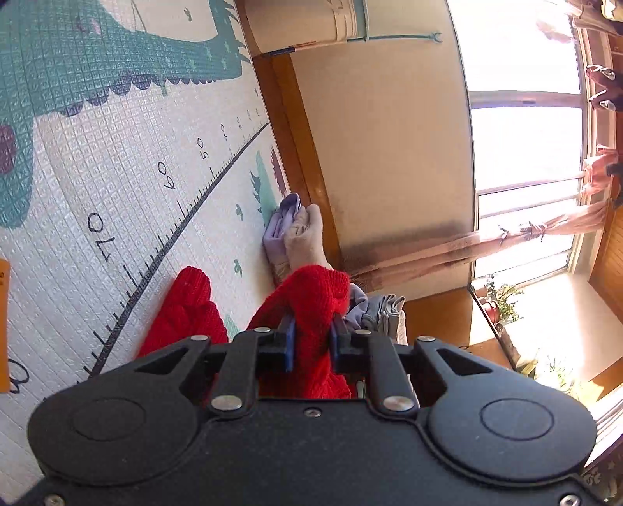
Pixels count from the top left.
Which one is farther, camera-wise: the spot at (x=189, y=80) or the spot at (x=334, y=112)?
the spot at (x=334, y=112)

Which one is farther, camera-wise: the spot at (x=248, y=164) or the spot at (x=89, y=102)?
the spot at (x=248, y=164)

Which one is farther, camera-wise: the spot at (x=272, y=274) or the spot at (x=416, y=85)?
the spot at (x=416, y=85)

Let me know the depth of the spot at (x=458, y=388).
Maybe 6.0 cm.

